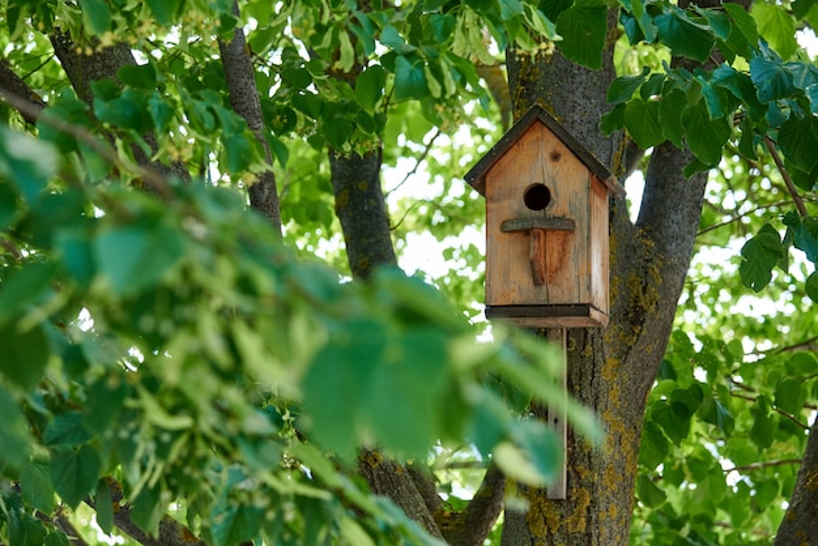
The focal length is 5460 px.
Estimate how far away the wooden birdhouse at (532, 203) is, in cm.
751.8
